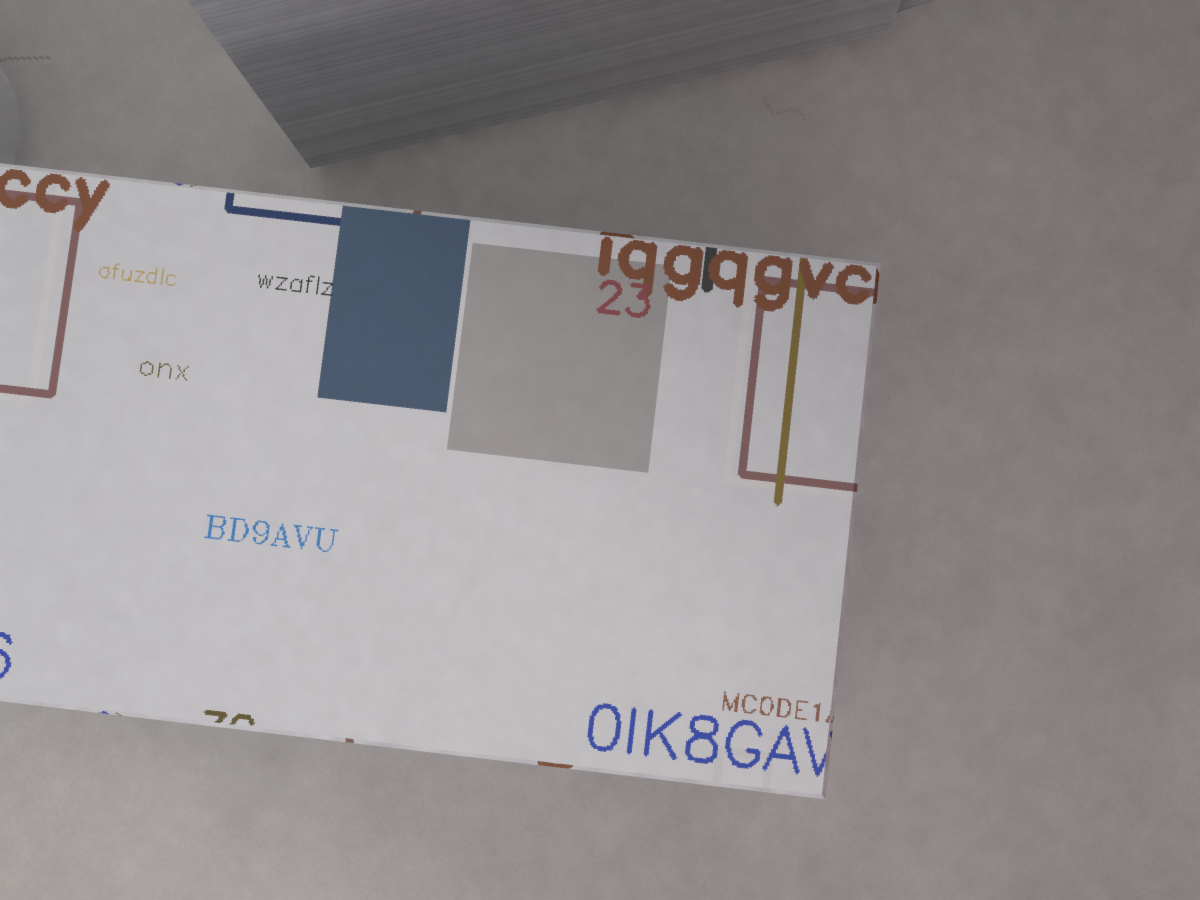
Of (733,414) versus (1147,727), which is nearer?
(733,414)

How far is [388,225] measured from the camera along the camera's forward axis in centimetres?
27.3

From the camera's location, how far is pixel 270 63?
0.964 feet

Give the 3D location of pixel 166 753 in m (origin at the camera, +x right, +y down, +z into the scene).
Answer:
(-0.101, 0.070, 0.356)

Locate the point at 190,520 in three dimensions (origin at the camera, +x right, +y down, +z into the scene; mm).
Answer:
(-72, 12, 269)

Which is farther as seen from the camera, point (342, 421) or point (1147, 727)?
point (1147, 727)

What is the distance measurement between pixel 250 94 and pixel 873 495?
0.177 metres

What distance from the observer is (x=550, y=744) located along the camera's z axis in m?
0.265

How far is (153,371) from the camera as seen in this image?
0.888ft

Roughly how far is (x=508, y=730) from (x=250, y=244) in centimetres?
9.7

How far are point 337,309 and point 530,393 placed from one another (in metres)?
0.037

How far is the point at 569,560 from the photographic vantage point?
0.878ft

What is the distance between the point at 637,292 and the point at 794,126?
115 mm

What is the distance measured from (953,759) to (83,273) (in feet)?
0.715

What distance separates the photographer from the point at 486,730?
26.5 cm

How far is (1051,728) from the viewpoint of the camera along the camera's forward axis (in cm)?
35.5

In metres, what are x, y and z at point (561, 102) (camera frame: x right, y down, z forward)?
(-0.009, -0.081, 0.359)

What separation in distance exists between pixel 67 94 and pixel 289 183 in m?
0.058

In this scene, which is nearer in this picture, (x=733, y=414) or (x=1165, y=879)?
(x=733, y=414)

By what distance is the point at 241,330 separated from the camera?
27.1 cm

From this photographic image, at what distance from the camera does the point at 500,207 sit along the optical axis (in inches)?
14.41
